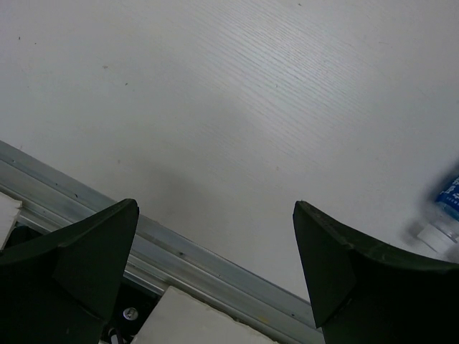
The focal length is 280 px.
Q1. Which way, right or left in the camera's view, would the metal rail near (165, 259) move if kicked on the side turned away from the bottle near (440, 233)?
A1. right

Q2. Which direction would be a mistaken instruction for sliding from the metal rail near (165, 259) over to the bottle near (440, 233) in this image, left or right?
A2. left

